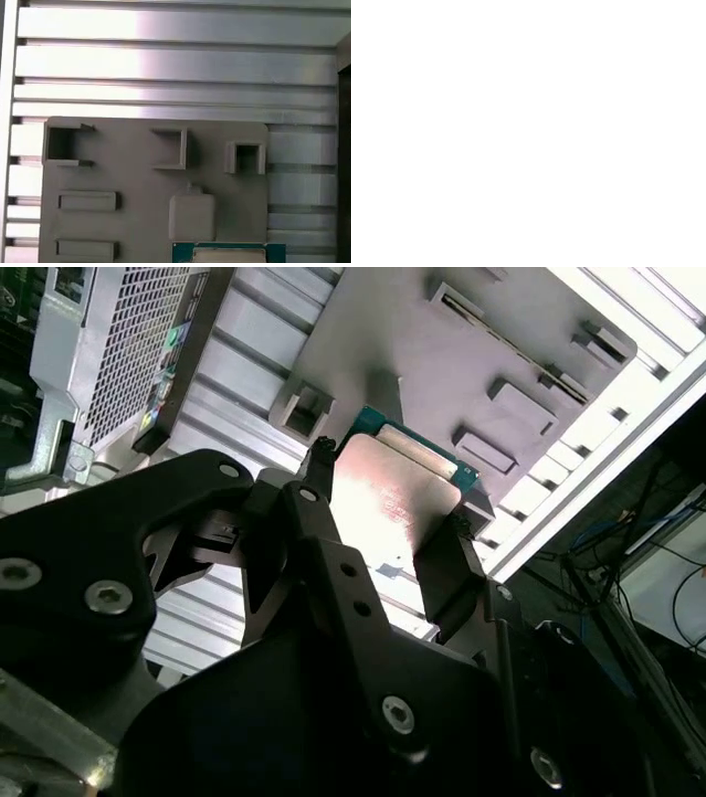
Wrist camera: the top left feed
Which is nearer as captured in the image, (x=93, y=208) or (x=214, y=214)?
(x=214, y=214)

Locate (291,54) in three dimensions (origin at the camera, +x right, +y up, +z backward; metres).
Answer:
(0.117, 0.078, -0.391)

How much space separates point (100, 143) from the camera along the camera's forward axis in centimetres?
39.1

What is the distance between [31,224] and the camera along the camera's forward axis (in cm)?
39.6

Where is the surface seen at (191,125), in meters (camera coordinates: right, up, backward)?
(0.016, 0.006, -0.388)

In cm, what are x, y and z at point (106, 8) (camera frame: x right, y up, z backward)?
(-6.9, 12.5, -40.8)

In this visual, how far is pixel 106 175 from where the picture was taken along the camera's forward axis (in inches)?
15.25

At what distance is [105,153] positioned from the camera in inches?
15.34

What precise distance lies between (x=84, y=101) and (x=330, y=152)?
0.25 m

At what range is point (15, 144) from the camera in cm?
40.4

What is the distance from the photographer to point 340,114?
1.196 feet

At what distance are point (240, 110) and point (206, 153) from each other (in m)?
0.06

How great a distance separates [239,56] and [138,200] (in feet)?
0.57

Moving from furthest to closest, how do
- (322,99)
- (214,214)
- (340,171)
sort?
(322,99), (340,171), (214,214)

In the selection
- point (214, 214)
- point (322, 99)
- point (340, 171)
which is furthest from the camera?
point (322, 99)

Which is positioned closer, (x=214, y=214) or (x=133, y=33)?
(x=214, y=214)

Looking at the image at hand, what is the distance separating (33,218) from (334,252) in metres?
0.30

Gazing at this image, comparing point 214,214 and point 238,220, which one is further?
point 238,220

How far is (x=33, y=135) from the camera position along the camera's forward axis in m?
0.40

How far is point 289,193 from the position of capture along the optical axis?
38.0 centimetres

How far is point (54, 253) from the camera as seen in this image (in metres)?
0.37

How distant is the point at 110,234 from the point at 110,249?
1.7 centimetres

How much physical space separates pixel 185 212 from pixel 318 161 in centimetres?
19.5
